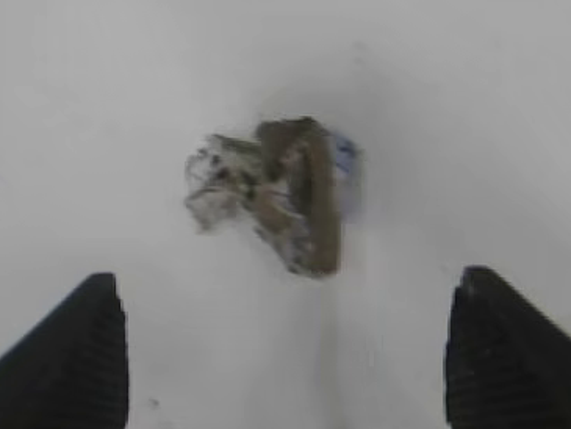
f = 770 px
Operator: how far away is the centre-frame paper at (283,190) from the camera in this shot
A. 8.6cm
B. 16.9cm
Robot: B.
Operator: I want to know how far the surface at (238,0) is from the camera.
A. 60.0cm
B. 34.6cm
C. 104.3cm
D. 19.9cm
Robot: D.
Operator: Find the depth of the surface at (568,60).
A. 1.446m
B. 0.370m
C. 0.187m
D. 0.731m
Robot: C.
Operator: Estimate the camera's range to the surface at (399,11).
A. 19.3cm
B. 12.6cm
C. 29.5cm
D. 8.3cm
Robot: A.
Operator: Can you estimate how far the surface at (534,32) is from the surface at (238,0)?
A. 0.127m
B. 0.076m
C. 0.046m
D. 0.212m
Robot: B.
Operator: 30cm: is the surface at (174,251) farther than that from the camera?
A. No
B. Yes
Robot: A.
